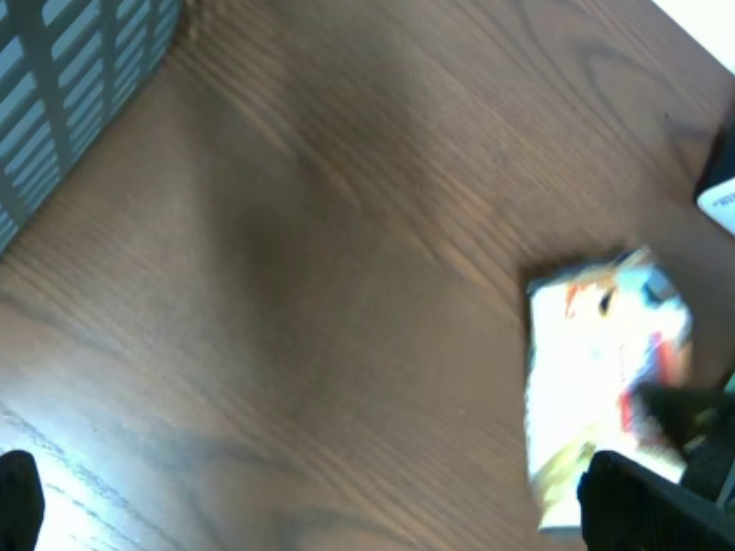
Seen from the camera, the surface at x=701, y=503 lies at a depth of 0.078 metres.
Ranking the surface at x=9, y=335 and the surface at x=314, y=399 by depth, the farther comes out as the surface at x=314, y=399.
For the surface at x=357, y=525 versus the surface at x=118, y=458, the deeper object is the surface at x=357, y=525.
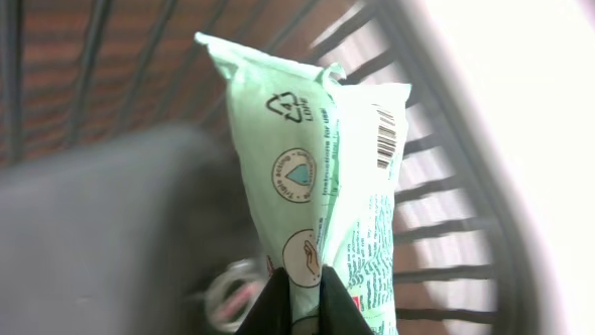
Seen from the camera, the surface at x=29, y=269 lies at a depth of 0.234 metres.
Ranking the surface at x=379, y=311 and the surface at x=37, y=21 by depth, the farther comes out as the surface at x=37, y=21.
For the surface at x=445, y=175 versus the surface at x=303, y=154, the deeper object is the surface at x=445, y=175.
